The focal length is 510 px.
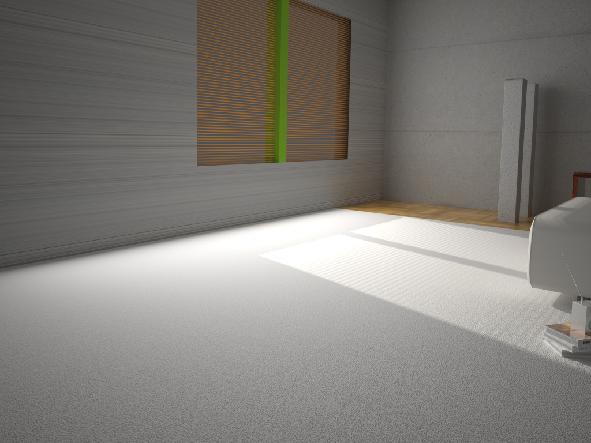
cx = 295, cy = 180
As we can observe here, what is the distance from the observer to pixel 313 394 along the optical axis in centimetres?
194

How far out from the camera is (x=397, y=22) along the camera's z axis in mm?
7807

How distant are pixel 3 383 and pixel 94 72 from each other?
107 inches

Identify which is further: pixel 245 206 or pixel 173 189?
pixel 245 206

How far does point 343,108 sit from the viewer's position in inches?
293

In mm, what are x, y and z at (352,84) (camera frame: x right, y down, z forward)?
(810, -1358, 7195)

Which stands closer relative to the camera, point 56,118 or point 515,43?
point 56,118

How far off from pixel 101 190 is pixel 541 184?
5.43 meters

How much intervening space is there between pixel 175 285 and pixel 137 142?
165 centimetres

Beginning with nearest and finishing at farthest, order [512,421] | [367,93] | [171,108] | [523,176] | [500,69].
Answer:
[512,421] → [171,108] → [523,176] → [500,69] → [367,93]

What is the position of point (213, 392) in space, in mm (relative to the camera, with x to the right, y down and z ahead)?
(-310, 805, 1938)

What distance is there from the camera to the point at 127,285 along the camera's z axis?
10.8ft

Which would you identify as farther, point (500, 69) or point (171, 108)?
point (500, 69)

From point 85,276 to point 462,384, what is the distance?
2540 mm

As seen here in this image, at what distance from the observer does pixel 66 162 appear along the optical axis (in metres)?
3.96

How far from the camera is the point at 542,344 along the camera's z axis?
8.06 feet

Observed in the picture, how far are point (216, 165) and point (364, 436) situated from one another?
3.83 metres

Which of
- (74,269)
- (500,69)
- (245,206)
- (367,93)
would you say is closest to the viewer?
(74,269)

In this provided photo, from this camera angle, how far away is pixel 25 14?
3.64 meters

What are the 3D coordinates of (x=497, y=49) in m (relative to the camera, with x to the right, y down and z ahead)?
(2.74, -1.79, 6.93)

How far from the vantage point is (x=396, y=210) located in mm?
6881

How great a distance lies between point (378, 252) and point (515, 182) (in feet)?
8.35

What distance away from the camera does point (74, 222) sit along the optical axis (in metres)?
4.04
